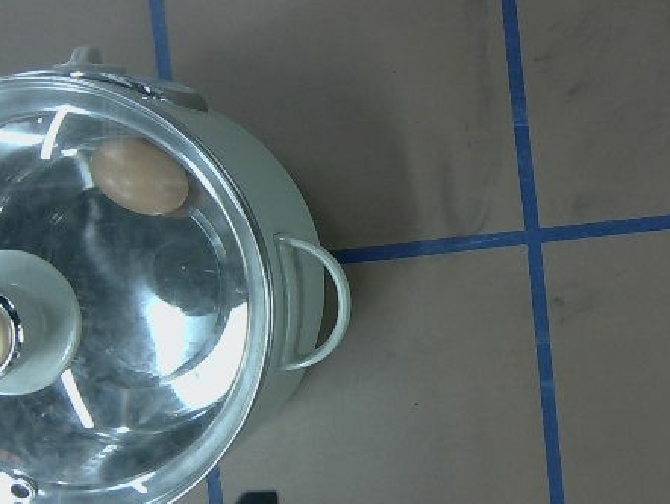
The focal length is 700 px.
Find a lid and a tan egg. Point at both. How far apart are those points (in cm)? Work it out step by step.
Lid: at (109, 296), depth ~ 41.4 cm
Tan egg: at (137, 175), depth ~ 39.3 cm
Gap in the image plane ~ 7.4 cm
Depth gap = 41.4 - 39.3 = 2.1 cm
Total distance = sqrt(gap in the image plane**2 + depth gap**2) = sqrt(7.4**2 + 2.1**2) = 7.7 cm
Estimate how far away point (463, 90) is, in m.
0.476
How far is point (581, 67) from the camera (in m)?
0.471
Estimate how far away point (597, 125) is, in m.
0.473
